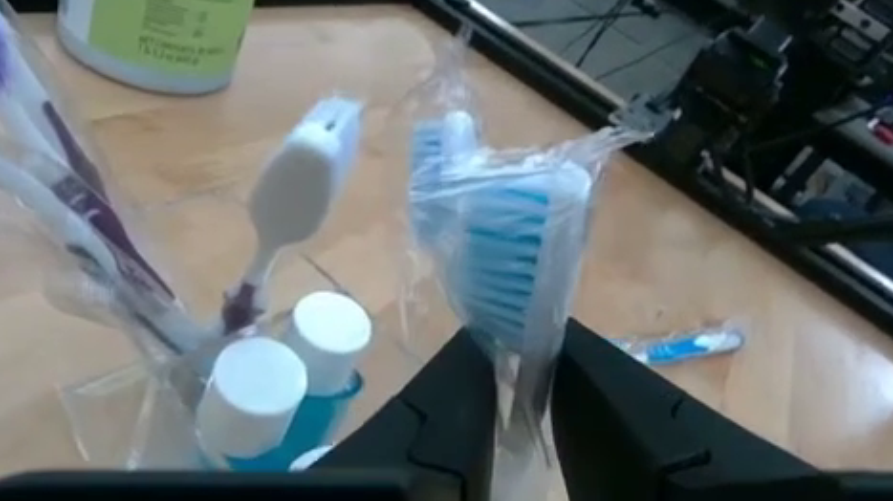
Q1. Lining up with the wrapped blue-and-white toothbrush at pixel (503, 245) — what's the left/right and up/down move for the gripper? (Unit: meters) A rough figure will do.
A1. Roughly 0.00 m to the left and 0.02 m up.

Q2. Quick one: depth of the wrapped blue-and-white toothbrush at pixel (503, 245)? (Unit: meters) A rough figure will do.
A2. Close to 0.09 m.

